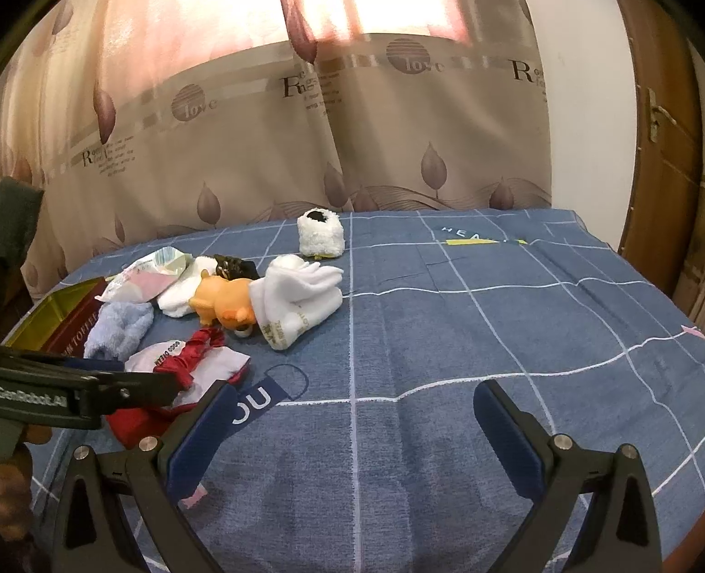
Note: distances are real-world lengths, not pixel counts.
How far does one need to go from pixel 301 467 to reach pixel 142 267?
265 millimetres

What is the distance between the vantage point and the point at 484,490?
0.340 ft

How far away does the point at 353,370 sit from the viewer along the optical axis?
0.632 feet

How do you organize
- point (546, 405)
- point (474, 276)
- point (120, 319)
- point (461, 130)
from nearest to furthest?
point (546, 405) < point (120, 319) < point (474, 276) < point (461, 130)

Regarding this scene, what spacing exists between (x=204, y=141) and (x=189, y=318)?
38.0 centimetres

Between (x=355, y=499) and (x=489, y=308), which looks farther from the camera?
(x=489, y=308)

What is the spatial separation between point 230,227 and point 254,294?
0.380 meters

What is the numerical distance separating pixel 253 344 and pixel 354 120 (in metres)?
0.402

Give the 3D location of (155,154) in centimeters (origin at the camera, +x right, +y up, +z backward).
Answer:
(-40.6, 27.9, -43.1)

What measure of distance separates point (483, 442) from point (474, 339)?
98 mm

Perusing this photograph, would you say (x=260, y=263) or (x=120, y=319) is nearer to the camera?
(x=120, y=319)

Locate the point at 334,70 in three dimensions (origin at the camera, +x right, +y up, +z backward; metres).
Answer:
(-0.031, 0.362, -0.370)

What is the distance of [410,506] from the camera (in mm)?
104

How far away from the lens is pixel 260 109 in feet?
1.381

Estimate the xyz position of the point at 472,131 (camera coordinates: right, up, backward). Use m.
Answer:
(0.223, 0.295, -0.437)

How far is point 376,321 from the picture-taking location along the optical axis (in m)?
0.240

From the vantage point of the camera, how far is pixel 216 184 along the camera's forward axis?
490 millimetres

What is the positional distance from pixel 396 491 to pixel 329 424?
5.8cm

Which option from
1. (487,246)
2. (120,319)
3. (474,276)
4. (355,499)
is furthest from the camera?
(487,246)

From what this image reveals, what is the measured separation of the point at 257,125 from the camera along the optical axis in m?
0.437

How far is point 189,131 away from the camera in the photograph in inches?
16.65

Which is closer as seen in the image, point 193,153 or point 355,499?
point 355,499

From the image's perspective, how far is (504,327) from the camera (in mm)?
220
